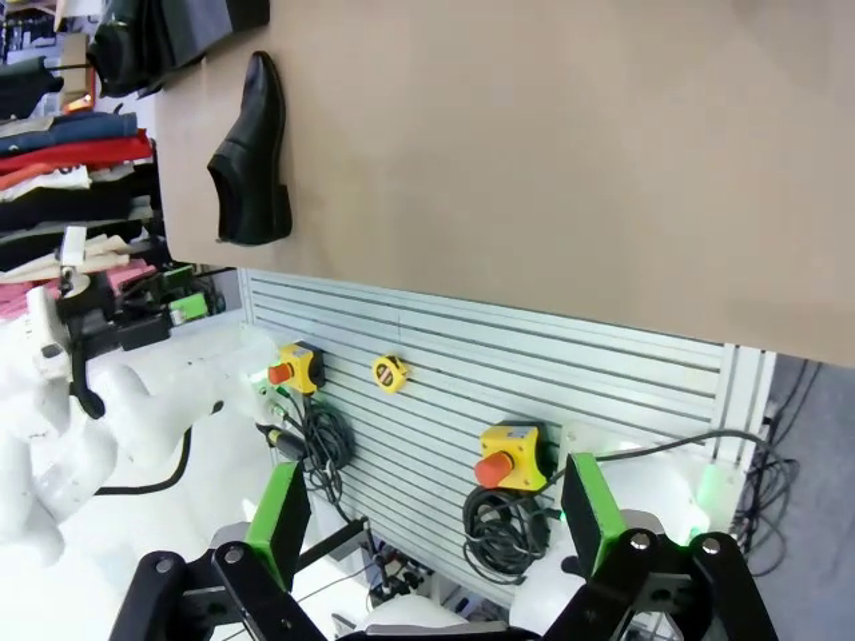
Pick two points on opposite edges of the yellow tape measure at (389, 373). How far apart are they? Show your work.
Physical span ≈ 5.9 cm
Opposite edges: (376, 360), (401, 385)
Span in pixels = √((401 − 376)² + (385 − 360)²) = 35 px
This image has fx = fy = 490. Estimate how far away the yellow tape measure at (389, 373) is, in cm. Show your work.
Depth = focal length × physical span ÷ span in pixels = 490 × 5.9 ÷ 35 = 82.6 cm
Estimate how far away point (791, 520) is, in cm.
106.3
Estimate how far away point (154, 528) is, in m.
1.63
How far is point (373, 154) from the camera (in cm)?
51.4
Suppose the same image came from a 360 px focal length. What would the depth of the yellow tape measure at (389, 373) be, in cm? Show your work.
Depth = focal length × physical span ÷ span in pixels = 360 × 5.9 ÷ 35 = 60.7 cm
